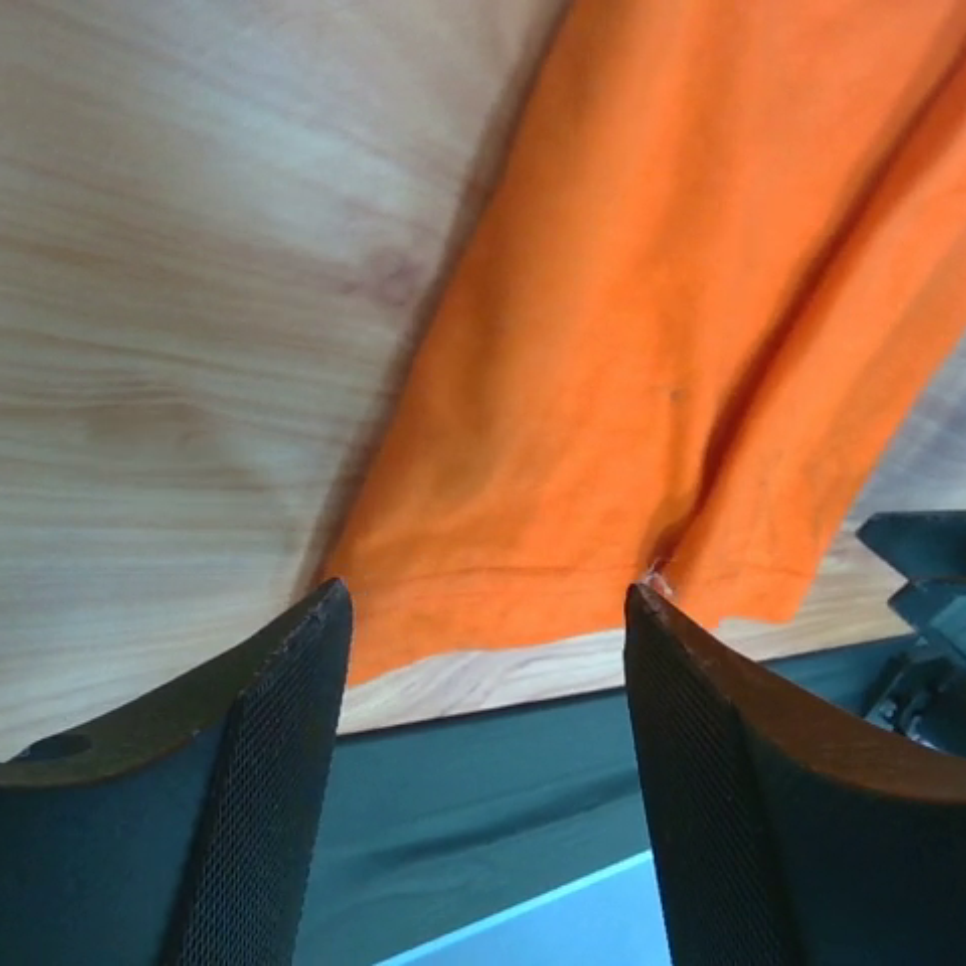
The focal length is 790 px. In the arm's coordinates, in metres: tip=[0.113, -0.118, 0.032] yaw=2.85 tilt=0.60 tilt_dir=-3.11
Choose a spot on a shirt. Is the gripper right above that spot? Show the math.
Shirt: at (699, 343)
Going straight down, the gripper lands at: (426, 528)
Gap right in the image ≈ 0.073 m
Gap up in the image ≈ 0.023 m
Image right, in the arm's axes = (cos(yaw), sin(yaw)) = (cos(2.85), sin(2.85)) = (-0.958, 0.287)
Image up, in the arm's axes = (-sin(yaw), cos(yaw)) = (-0.287, -0.958)
Move = gap right * image right + gap up * image up = 0.073 * (-0.958, 0.287) + 0.023 * (-0.287, -0.958) = (-0.077, -0.001) m
Goal = tip + move = (0.113, -0.118) + (-0.077, -0.001) = (0.036, -0.119) m
Length of the move = sqrt((-0.077)^2 + (-0.001)^2) = 0.077 m
Lined up (within 0.02 m)? 0.077 >= 0.02, so no
